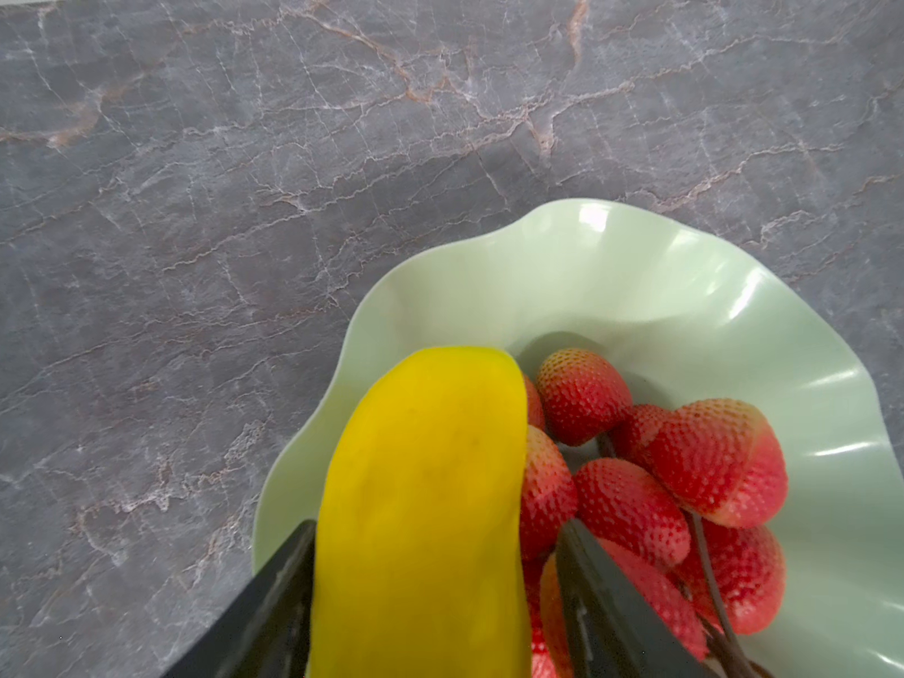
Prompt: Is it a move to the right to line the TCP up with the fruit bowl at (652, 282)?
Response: Yes

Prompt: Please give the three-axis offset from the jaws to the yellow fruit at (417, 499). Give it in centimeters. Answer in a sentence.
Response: The TCP reaches the yellow fruit at (417, 499) after a tool-frame translation of 0.4 cm to the left, 2.0 cm up and 0.4 cm back.

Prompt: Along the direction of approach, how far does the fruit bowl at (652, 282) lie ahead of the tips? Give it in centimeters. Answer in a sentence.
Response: The gripper's remaining advance to be level with the fruit bowl at (652, 282) is 8.4 cm.

